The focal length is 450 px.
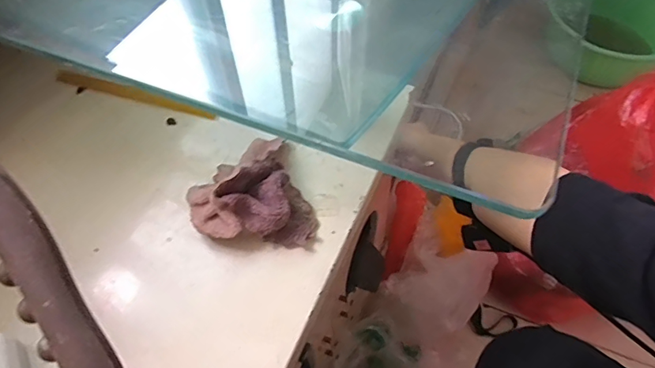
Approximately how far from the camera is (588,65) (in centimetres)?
105.5

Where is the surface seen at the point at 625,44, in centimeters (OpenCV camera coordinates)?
(80.7, -37.9, 118.0)

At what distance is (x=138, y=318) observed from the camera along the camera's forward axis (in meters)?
0.364

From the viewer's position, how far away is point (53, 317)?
0.197m

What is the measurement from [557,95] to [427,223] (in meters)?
0.554

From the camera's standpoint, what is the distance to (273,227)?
385mm

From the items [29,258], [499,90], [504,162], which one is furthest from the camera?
[499,90]

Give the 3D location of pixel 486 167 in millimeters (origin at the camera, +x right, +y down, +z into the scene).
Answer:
(169, -17, 473)

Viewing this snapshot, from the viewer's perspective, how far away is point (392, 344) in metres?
0.671

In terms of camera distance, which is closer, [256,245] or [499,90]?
[256,245]

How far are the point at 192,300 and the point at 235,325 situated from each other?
0.042 metres

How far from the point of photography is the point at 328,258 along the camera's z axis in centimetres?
38.9

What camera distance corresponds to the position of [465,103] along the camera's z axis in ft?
4.054

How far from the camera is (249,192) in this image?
39.1 cm

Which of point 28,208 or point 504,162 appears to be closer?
point 28,208

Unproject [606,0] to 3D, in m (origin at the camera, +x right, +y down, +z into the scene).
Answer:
(0.732, -0.481, 1.143)

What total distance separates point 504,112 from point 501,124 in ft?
0.110

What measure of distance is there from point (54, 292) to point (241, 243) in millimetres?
200

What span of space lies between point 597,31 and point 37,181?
1.323 meters

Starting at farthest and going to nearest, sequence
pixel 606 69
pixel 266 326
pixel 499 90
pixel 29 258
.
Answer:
pixel 499 90 → pixel 606 69 → pixel 266 326 → pixel 29 258

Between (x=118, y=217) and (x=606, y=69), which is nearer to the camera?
(x=118, y=217)

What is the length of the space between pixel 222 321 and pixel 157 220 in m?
0.115

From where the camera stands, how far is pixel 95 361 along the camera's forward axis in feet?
0.647
